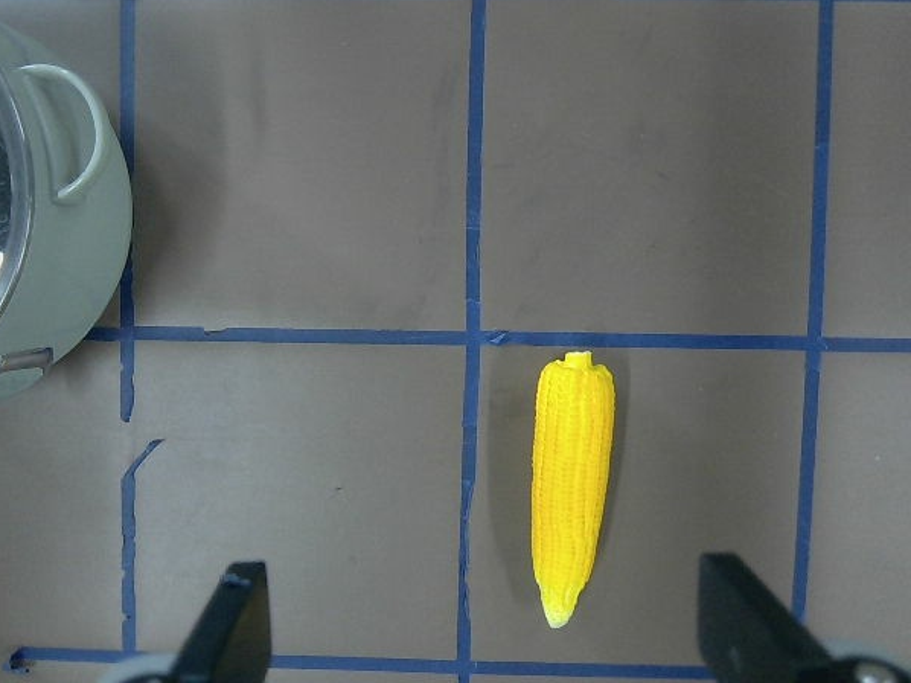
tool tip to the corn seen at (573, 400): 303 mm
